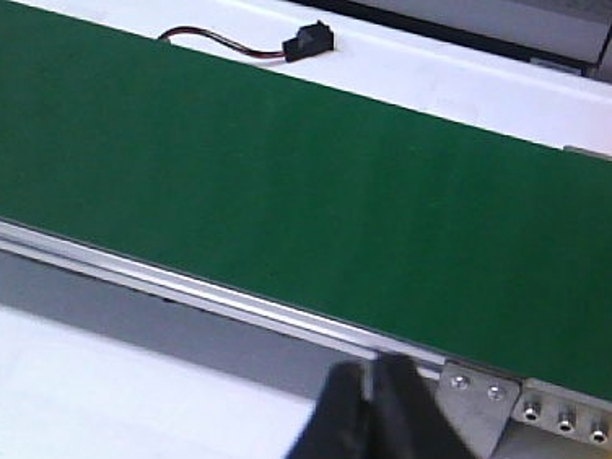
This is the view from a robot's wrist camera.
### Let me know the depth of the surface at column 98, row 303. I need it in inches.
~17.0 in

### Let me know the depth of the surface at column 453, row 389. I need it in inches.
~13.6 in

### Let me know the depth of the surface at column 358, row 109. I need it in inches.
~17.1 in

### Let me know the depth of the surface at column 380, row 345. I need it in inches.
~13.5 in

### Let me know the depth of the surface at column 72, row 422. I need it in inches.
~15.2 in

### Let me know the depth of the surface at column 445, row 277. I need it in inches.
~14.3 in

